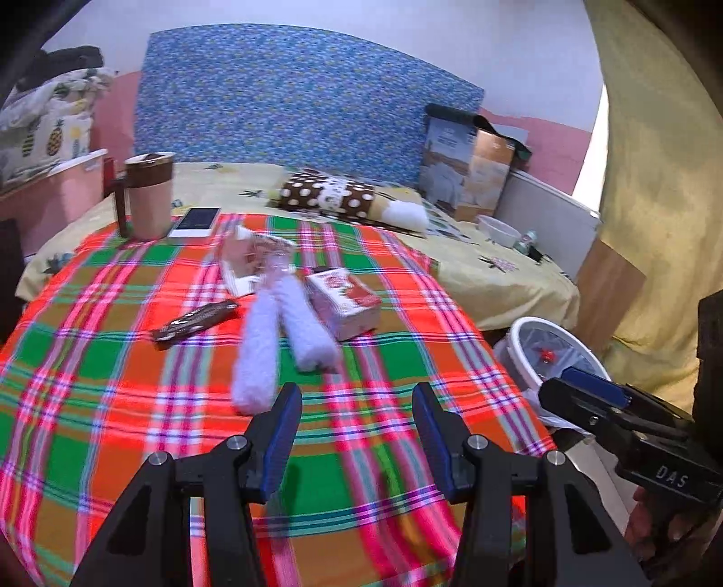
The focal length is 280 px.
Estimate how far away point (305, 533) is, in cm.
12.4
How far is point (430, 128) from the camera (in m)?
1.226
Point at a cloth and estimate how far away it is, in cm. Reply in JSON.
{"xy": [493, 298], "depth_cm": 77.5}
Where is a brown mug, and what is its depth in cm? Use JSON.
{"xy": [147, 182], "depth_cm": 27.9}
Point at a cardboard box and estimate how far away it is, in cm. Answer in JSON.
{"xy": [345, 304], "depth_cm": 26.6}
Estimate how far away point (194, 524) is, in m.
0.105
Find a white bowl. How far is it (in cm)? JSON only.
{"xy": [500, 233], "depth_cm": 109.6}
